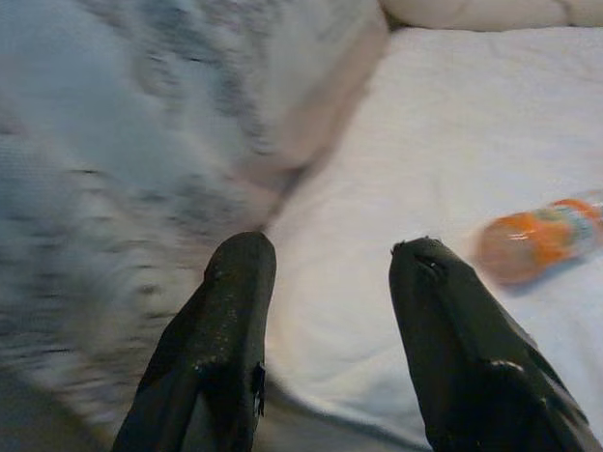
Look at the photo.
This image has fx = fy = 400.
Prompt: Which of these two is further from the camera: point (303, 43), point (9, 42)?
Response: point (303, 43)

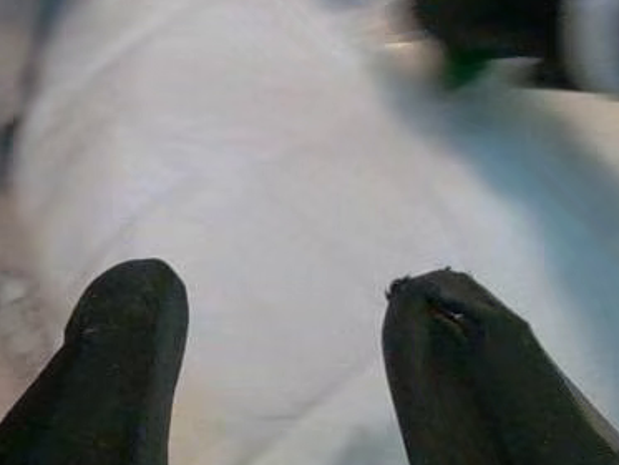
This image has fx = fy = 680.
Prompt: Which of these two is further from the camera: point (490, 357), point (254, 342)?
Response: point (254, 342)

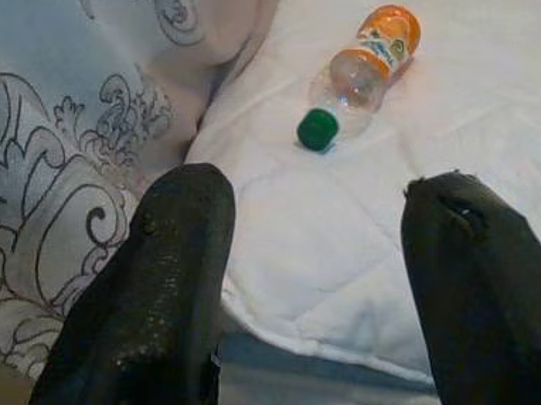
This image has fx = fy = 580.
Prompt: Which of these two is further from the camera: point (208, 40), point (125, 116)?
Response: point (208, 40)

